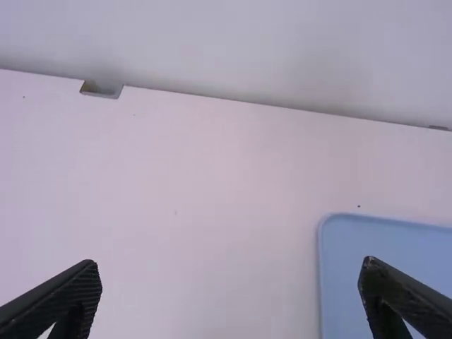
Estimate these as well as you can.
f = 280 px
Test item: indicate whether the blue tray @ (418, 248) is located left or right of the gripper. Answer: Right.
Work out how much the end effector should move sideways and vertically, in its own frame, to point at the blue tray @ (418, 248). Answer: Right by 248 mm and down by 173 mm.
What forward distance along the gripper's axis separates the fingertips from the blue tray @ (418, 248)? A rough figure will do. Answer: 209 mm.
